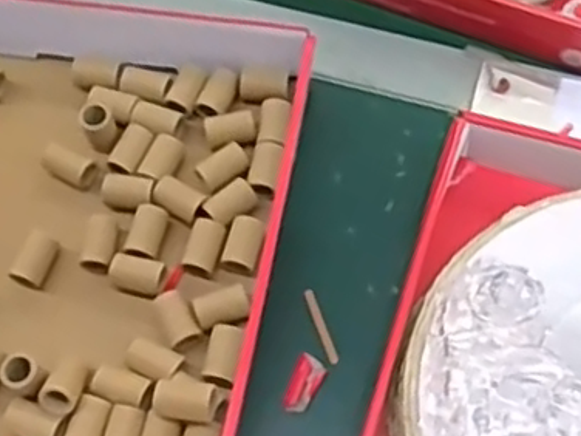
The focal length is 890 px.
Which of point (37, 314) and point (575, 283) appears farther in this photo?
point (37, 314)

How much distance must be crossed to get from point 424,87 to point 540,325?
163 mm

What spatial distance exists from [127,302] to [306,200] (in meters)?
0.107

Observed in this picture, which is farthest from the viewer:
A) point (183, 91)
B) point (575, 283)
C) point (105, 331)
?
point (183, 91)

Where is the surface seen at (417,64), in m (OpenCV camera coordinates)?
(0.071, -0.086, 0.498)

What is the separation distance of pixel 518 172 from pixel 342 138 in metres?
0.094

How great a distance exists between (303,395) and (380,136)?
0.147 metres

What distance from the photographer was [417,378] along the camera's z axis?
0.380 meters

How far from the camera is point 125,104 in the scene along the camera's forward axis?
0.471m

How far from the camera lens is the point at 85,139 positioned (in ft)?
1.524

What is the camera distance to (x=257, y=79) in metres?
0.478

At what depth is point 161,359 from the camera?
0.413m

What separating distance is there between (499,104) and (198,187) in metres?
0.171

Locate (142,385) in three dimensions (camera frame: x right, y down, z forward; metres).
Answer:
(-0.068, 0.078, 0.409)

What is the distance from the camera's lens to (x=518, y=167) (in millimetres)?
459

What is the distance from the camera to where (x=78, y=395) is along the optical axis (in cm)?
40.2

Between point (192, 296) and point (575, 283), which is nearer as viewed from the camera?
point (575, 283)

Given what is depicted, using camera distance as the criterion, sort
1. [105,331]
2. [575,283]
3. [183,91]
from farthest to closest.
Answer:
[183,91], [105,331], [575,283]

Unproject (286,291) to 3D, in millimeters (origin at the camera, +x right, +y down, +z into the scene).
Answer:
(-2, 37, 443)

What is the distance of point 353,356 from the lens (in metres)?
0.429

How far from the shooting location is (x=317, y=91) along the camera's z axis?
486 mm

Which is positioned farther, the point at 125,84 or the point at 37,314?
the point at 125,84

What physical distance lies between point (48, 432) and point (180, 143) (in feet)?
0.533
